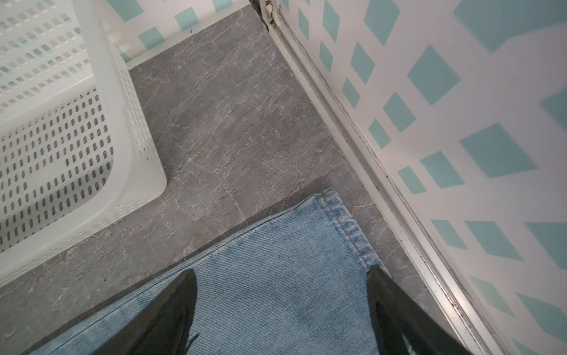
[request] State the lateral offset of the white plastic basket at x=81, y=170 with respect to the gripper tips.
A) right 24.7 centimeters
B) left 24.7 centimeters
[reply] B
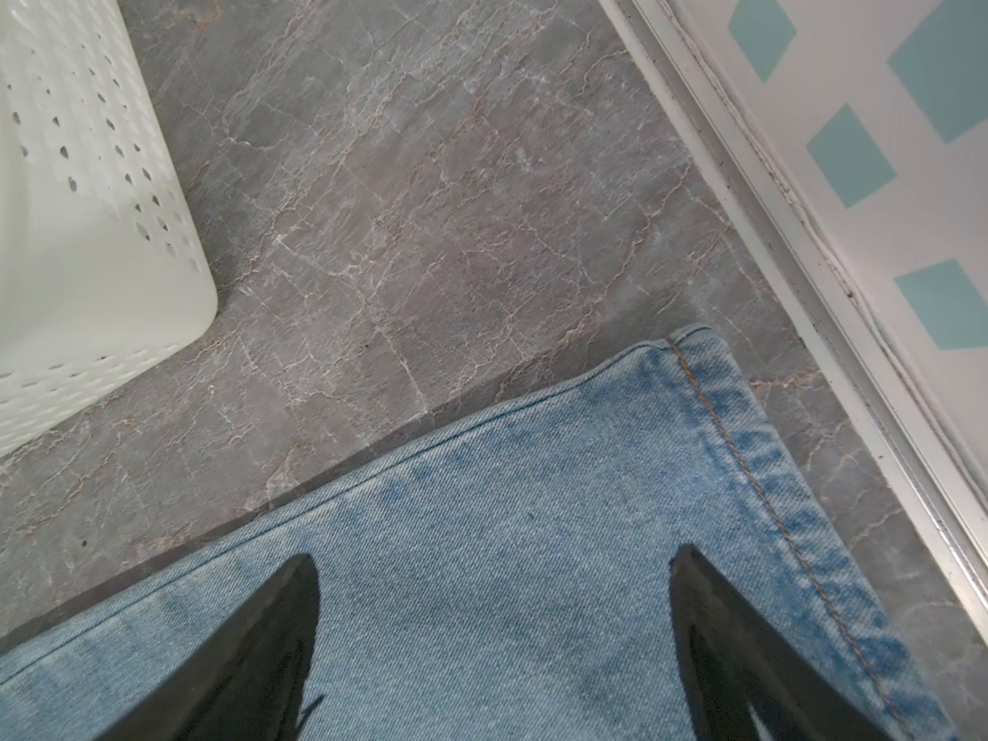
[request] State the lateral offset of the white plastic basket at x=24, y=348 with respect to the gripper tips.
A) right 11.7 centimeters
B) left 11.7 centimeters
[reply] B
